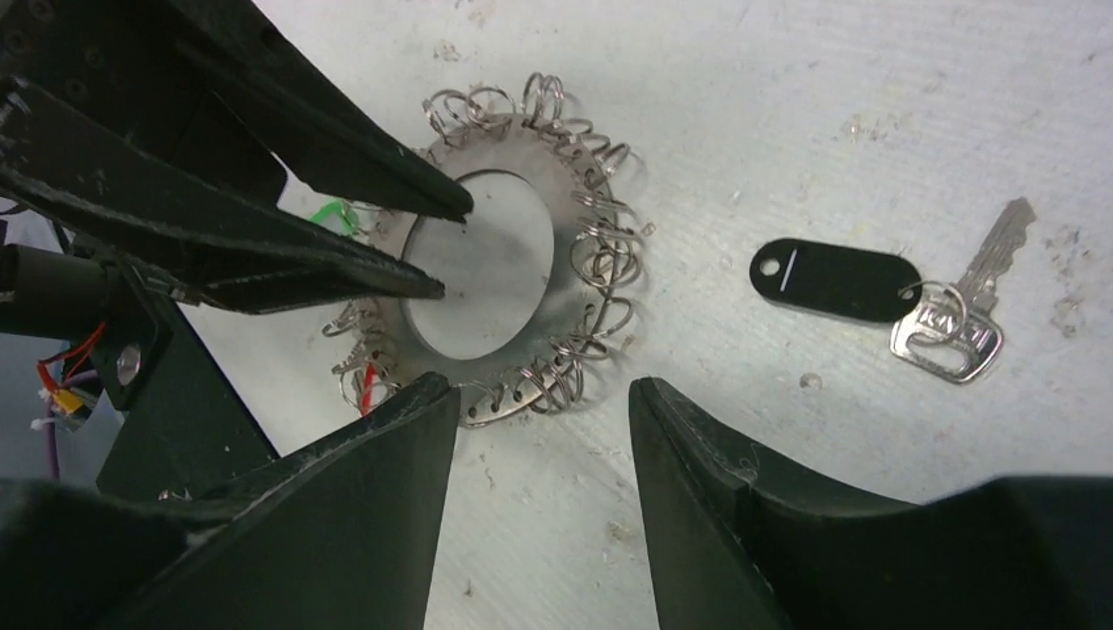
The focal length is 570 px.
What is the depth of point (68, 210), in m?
0.146
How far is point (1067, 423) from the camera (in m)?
0.141
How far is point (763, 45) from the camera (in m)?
0.202
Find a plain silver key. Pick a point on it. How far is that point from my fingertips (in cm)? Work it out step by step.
Where the fingertips would meet: pixel (540, 384), depth ~ 14.9 cm
Plain silver key: pixel (1007, 236), depth ~ 15.4 cm
Forward = object depth - fingertip depth = 15.4 - 14.9 = 0.5 cm
Right of the fingertips ~ 12.7 cm
Down from the fingertips ~ -3.9 cm
Total distance = sqrt(forward**2 + right**2 + down**2) = sqrt(0.5**2 + 12.7**2 + (-3.9)**2) = 13.3 cm
